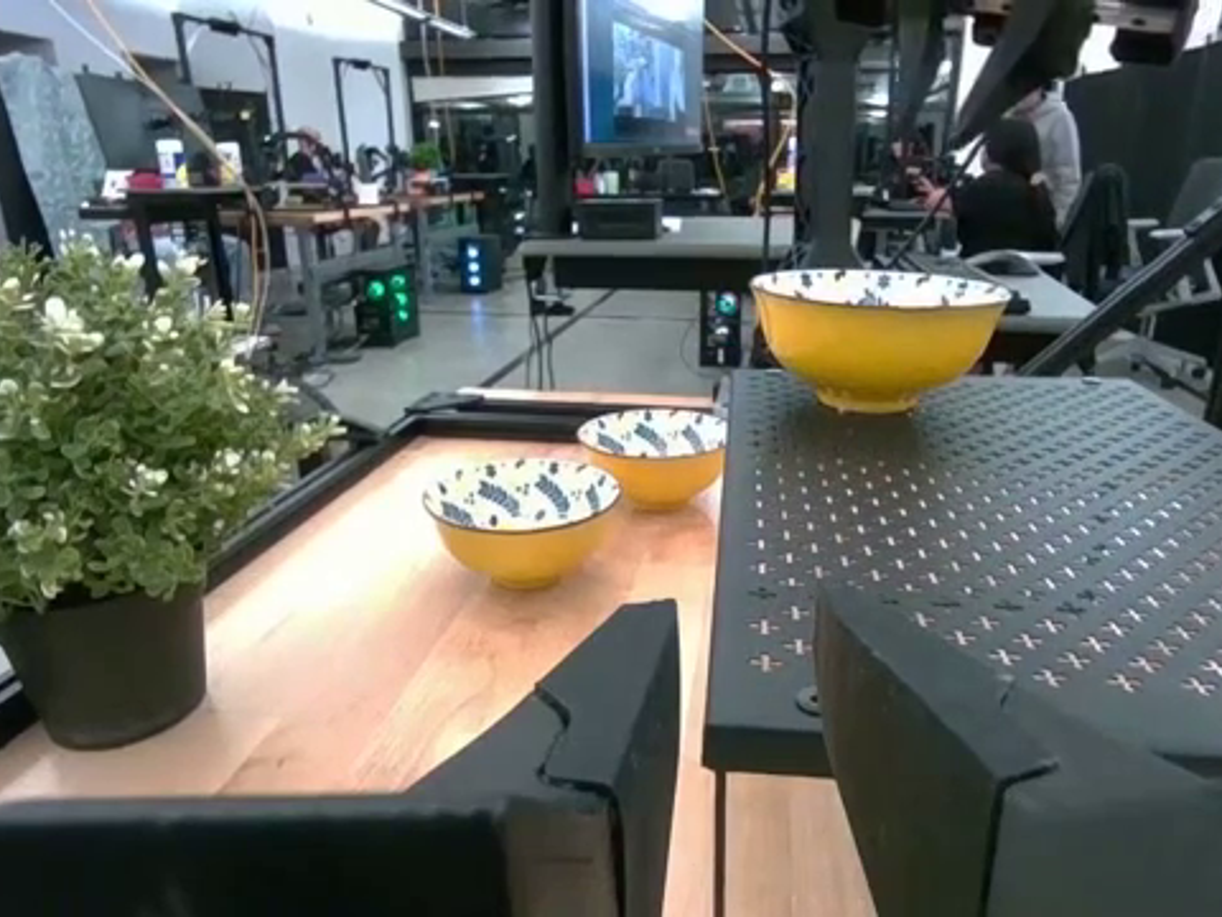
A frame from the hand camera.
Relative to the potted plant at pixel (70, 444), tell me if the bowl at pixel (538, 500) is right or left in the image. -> Right.
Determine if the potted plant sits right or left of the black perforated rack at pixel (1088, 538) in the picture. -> Left.
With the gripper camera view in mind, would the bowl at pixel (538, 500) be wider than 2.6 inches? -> Yes.
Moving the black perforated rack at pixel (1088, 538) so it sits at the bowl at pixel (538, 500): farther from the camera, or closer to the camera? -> Farther.
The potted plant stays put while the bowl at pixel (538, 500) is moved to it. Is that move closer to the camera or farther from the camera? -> Closer.
